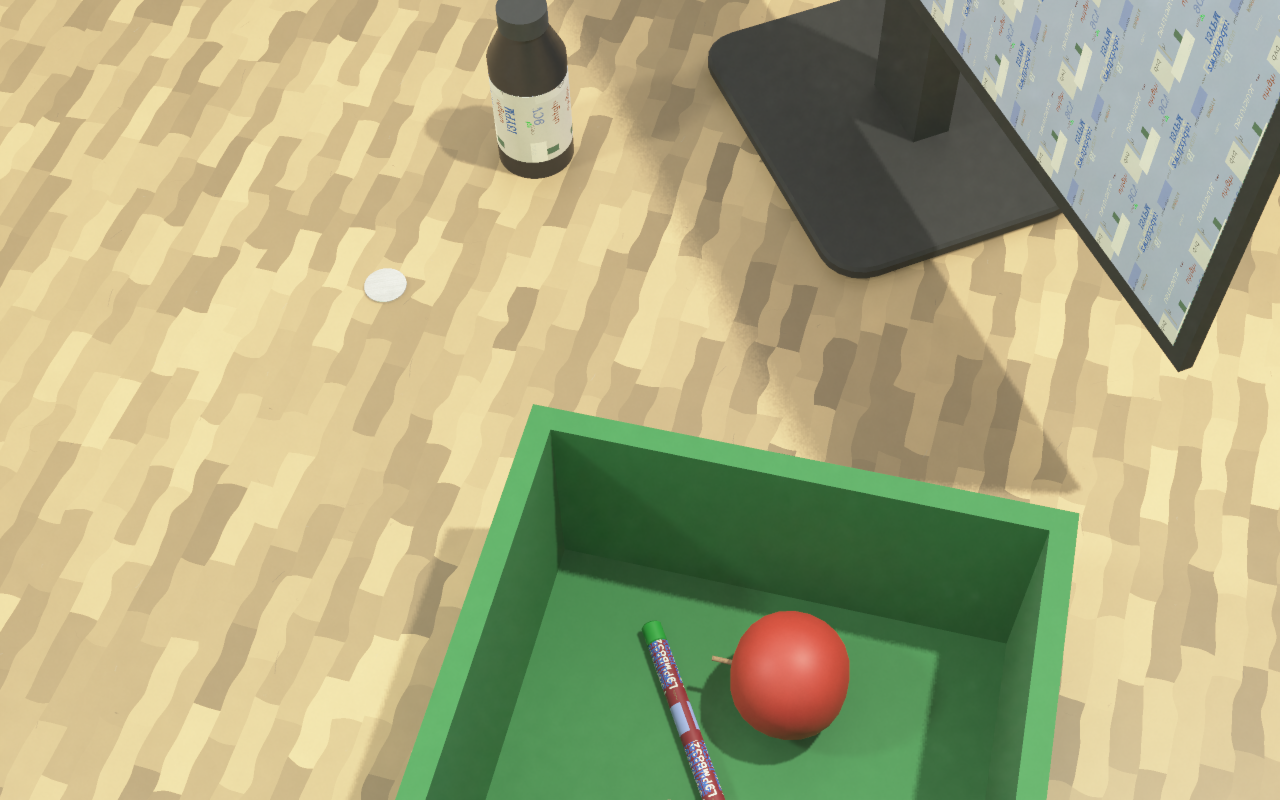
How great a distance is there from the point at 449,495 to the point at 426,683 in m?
0.11

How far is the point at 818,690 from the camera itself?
0.76 metres

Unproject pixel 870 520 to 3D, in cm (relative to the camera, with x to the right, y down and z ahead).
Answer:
(10.9, 5.7, 76.3)

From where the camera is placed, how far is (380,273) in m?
0.97

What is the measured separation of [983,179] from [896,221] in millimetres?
66

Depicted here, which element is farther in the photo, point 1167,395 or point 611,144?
point 611,144

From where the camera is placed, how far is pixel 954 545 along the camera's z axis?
0.76 metres

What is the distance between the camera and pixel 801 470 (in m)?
0.75

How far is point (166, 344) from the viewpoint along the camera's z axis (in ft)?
3.12

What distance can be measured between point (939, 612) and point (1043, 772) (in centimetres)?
15.9

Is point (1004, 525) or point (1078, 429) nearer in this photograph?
point (1004, 525)

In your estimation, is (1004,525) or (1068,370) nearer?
(1004,525)

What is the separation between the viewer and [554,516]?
818 millimetres

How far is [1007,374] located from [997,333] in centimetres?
2.9

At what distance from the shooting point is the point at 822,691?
75.9 centimetres

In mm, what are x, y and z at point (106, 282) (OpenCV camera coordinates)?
(-323, -71, 978)

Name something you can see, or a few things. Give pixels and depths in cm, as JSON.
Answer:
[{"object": "coin", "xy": [385, 285], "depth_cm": 96.9}]

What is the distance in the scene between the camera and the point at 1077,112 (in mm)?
792
